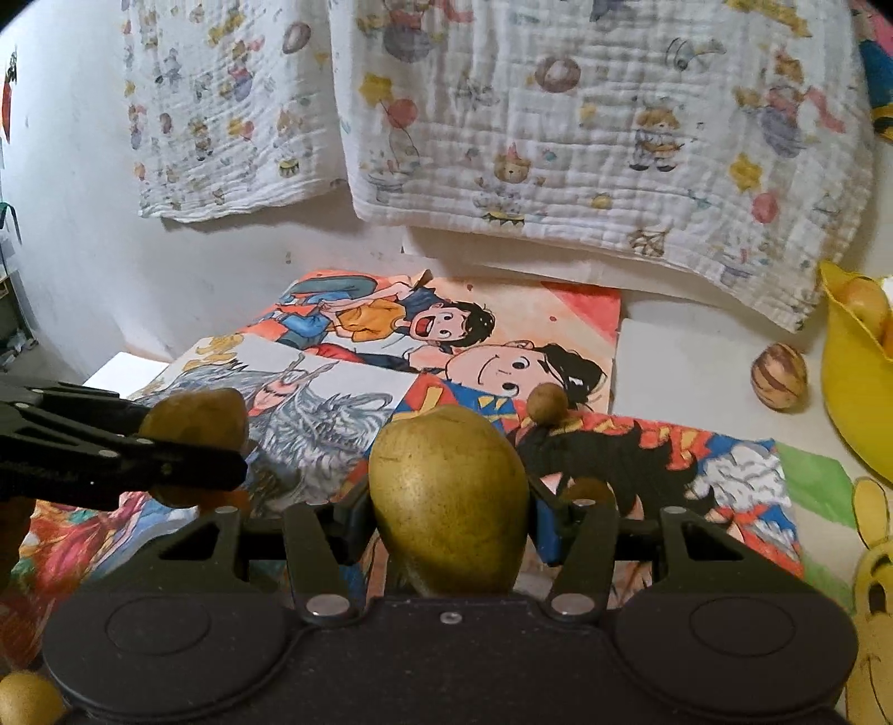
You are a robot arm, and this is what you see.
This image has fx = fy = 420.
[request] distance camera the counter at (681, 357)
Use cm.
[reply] 31.4 centimeters.
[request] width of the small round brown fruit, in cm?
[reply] 2.8 centimeters.
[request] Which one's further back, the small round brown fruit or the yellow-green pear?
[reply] The small round brown fruit.
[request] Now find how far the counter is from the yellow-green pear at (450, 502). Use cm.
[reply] 29.0 centimeters.
